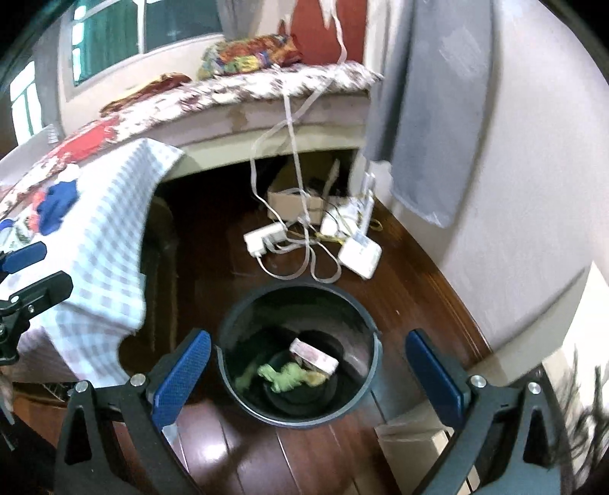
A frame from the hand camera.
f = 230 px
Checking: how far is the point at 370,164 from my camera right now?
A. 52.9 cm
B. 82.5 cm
B. 82.5 cm
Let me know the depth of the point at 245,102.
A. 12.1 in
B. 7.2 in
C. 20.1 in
C. 20.1 in
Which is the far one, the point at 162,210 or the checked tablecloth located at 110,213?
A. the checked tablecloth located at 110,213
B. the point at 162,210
B. the point at 162,210
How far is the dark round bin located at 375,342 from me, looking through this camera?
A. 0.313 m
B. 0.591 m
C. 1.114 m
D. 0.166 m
A. 0.313 m
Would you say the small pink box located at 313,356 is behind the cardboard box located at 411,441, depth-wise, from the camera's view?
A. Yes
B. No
A. Yes
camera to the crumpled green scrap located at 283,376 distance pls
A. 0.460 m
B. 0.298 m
A. 0.460 m
